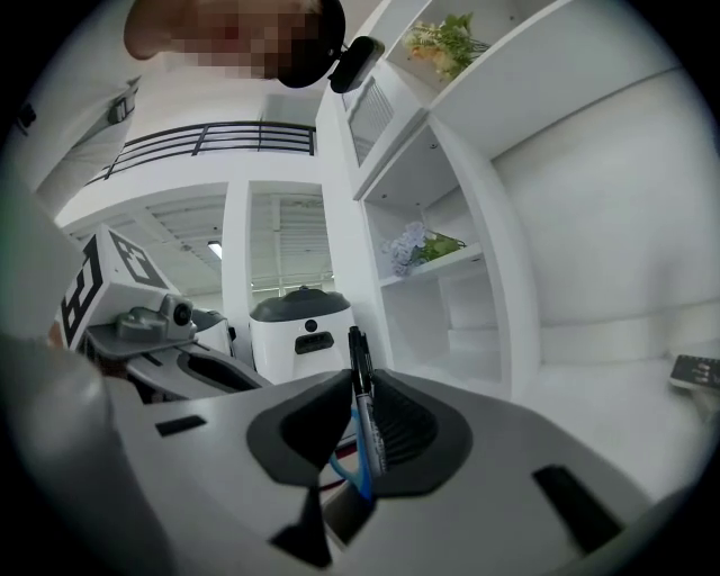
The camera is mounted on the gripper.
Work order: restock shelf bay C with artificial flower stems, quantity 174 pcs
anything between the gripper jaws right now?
Yes, a slim pen-like item with a black top is between the jaws.

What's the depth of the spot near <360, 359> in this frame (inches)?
approximately 4.7 inches

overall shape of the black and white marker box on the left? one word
cube

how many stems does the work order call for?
It calls for 174 pcs.

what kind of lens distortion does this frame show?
strong fisheye, dark corners

